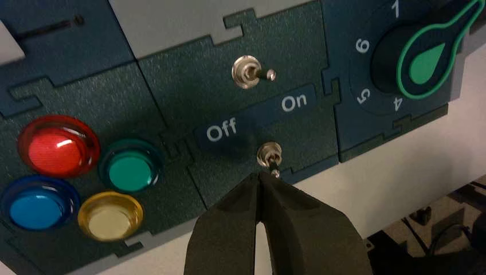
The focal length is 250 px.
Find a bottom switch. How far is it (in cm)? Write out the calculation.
Pixel: (270, 154)
Edges: (257, 159), (282, 159)
Size in pixels = 282 - 257 = 25 px
True size ≈ 1.6 cm
Depth = focal length × true size / size in pixels = 250 × 1.6 / 25 = 16.0 cm
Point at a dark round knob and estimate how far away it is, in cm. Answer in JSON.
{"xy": [420, 66], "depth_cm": 14.2}
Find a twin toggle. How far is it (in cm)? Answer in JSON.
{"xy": [247, 71], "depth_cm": 13.1}
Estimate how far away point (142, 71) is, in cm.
11.9
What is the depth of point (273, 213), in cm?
10.4
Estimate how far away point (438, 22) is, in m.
0.137
